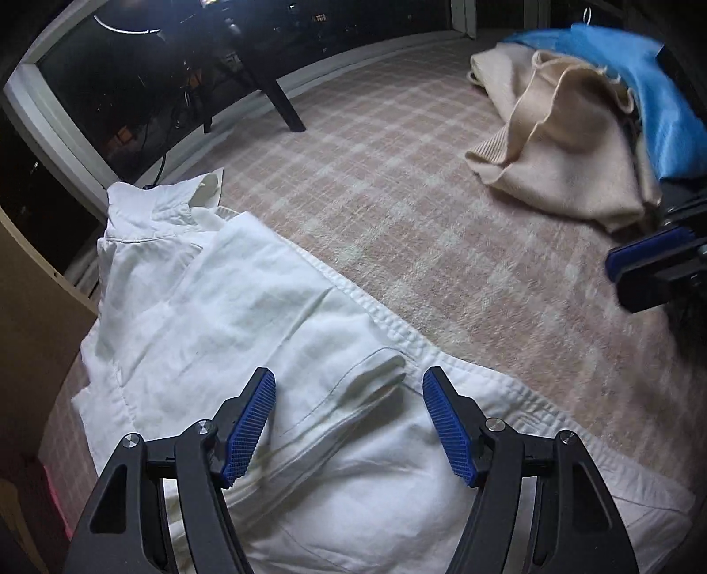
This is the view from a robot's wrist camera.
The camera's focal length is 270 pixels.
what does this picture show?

A wrist camera view of a gripper over a white garment on a plaid surface, with more fabric items off to the side.

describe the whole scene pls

A white garment lies crumpled on a pink-and-cream plaid fuzzy surface, with two black gripper fingers with blue ridged pads in front of it. A beige knit item and something shiny and blue are piled at the upper right, next to part of another black and blue gripper. Dark window-like panes with pale frames run along the back, with a black stand-like leg in front of them.

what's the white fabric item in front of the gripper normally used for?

wearing as clothing

What's the 3D distance the point at 380,375 to the pink plaid cloth at 420,212?

around 5.6 inches

What's the range from the camera to the pink plaid cloth at 420,212?

around 8.2 inches

